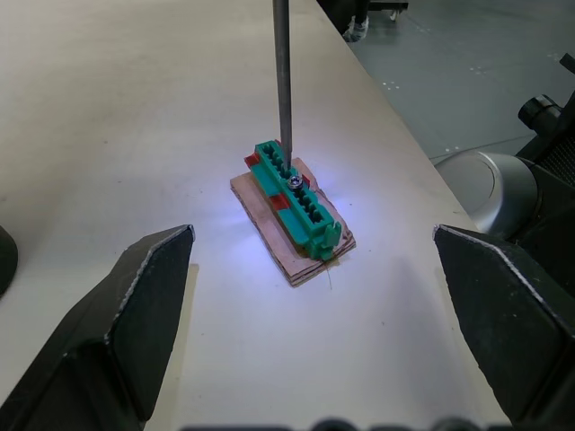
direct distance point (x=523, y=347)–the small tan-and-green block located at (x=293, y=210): 0.075 metres
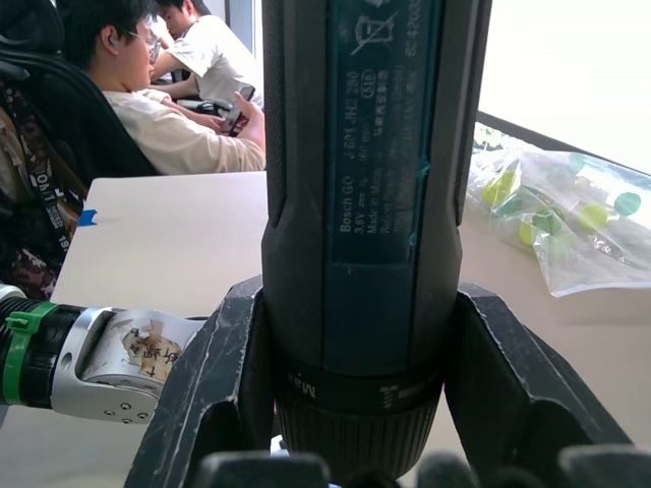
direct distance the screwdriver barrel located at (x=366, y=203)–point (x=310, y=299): 0.018 metres
